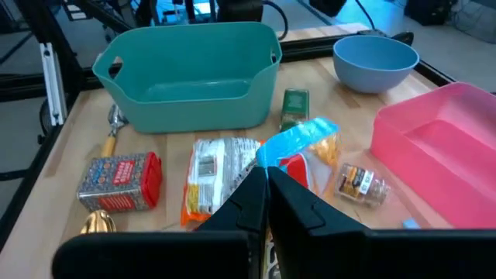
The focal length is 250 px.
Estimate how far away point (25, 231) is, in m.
0.31
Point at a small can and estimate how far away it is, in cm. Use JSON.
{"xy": [295, 113], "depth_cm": 39.0}
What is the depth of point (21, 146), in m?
0.46
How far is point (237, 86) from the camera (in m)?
0.52
